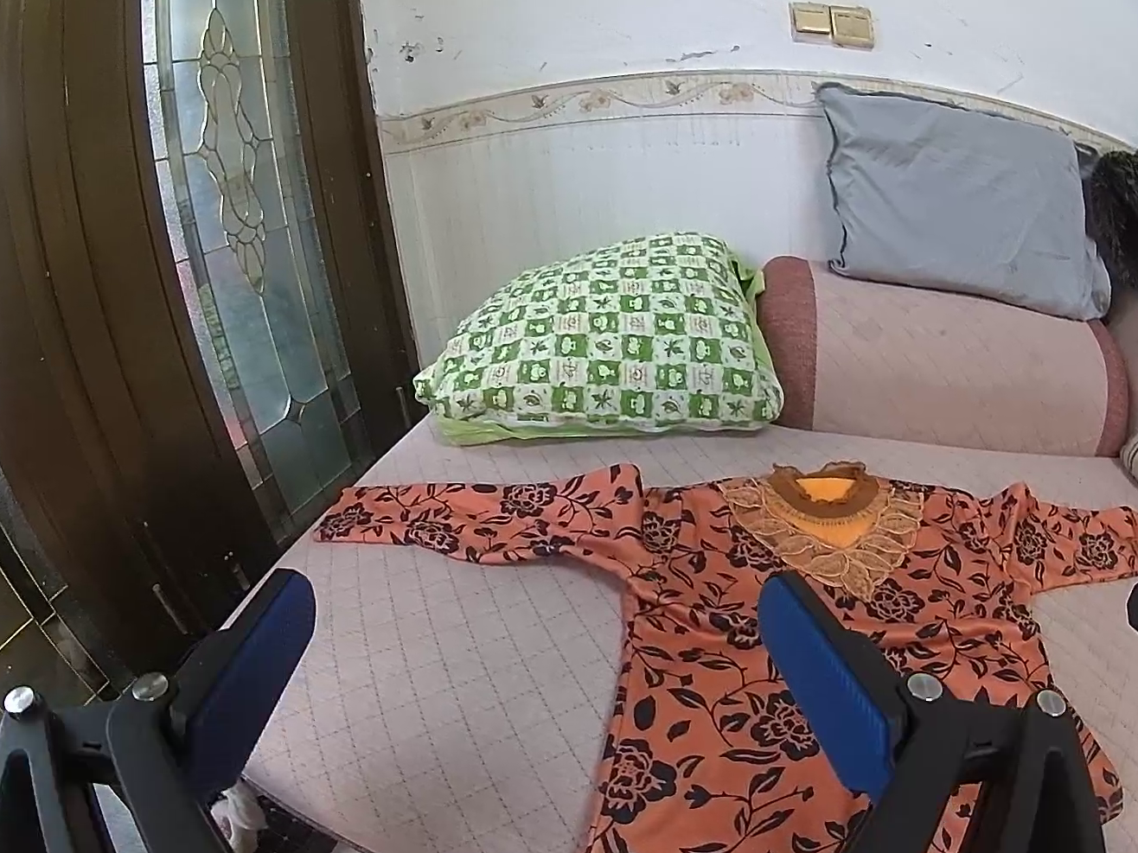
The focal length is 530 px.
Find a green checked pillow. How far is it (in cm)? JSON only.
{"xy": [633, 336], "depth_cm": 73.5}
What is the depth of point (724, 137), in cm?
90.5
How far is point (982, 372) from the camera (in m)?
0.638
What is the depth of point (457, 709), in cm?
40.8
